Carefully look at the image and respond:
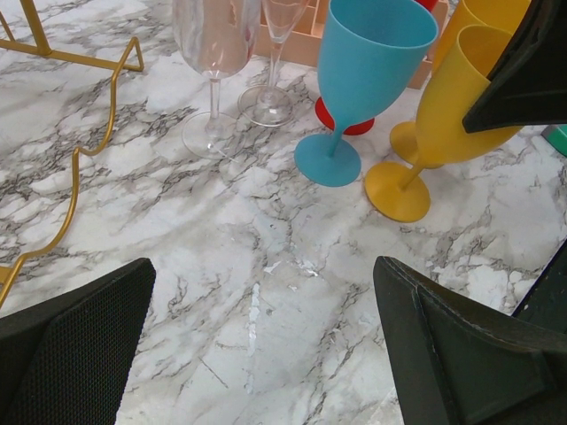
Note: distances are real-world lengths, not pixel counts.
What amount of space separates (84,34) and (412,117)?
0.426 meters

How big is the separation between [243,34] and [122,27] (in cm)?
29.0

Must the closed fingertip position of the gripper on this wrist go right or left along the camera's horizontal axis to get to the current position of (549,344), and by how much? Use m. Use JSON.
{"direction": "right", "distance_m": 0.053}

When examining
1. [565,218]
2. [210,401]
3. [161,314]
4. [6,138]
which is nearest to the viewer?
[210,401]

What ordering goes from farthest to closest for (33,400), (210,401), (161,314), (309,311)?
(309,311)
(161,314)
(210,401)
(33,400)

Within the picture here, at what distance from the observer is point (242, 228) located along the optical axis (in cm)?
35.9

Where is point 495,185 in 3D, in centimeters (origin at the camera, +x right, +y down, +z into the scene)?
(24.7, -3.1, 44.5)

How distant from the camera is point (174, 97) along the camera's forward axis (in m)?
0.439

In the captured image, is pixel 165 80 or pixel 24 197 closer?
pixel 24 197

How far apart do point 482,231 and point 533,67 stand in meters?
0.219

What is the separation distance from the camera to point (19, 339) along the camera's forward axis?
7.2cm

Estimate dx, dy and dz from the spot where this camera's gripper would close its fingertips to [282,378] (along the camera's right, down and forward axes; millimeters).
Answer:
(7, 107, 143)

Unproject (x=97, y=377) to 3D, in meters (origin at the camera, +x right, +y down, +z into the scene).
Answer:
(-0.050, 0.044, 0.101)

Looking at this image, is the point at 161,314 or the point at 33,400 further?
the point at 161,314

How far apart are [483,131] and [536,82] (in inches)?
2.26

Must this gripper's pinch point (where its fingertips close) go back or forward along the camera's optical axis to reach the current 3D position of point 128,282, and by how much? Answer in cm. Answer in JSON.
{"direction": "back", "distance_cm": 2.7}

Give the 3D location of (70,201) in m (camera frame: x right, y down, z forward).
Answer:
(-0.194, -0.010, 0.346)

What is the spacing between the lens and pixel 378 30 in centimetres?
33.0

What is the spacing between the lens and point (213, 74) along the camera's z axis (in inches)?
12.78

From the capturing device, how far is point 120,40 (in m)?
0.481

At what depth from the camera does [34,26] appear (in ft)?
1.159

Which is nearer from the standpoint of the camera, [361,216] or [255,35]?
[255,35]

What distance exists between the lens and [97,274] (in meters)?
0.312

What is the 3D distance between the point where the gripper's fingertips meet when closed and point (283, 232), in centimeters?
21.4

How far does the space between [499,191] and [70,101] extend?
1.605 feet

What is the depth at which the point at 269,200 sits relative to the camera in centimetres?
38.2

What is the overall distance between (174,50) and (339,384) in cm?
43.1
